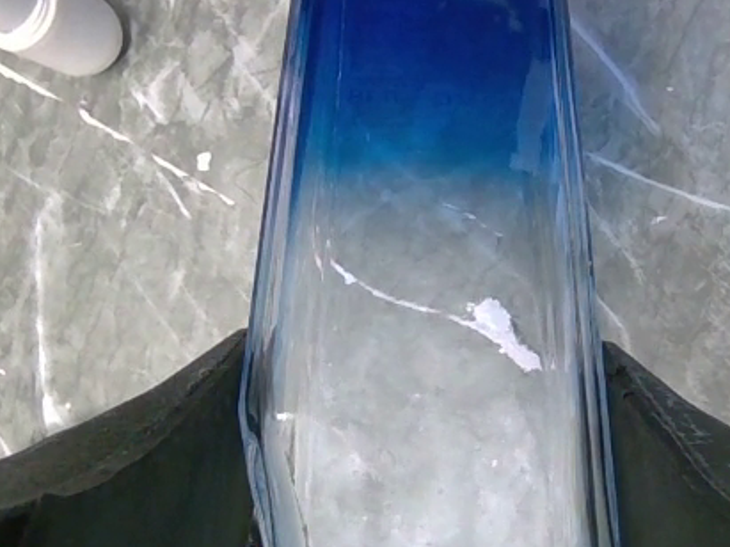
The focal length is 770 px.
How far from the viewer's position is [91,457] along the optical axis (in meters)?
0.090

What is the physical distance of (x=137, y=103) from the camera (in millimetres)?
326

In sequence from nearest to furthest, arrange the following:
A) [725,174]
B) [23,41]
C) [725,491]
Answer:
1. [725,491]
2. [725,174]
3. [23,41]

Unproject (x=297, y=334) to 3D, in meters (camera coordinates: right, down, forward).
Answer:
(-0.011, 0.010, 0.133)

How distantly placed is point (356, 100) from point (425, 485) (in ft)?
0.244

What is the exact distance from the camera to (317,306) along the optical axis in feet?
0.440

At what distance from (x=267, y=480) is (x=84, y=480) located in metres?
0.045

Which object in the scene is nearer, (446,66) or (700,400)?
(446,66)

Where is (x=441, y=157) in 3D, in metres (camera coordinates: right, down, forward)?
(0.015, -0.022, 0.143)

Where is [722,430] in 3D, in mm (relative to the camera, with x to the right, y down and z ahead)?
(45, 20, 92)

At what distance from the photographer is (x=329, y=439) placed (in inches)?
4.91

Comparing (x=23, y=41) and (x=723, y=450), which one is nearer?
(x=723, y=450)

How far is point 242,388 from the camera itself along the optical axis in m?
0.127

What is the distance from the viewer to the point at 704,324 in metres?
0.247

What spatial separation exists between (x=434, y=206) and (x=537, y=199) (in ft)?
0.062

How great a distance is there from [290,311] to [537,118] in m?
0.059

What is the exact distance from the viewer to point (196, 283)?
1.027ft

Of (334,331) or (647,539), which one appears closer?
(647,539)

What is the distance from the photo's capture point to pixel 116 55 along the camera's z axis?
0.321 m

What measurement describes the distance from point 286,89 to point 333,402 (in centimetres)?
6.5

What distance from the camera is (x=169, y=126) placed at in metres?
0.320

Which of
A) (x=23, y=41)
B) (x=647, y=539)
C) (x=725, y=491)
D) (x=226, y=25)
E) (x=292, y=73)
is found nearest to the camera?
(x=725, y=491)
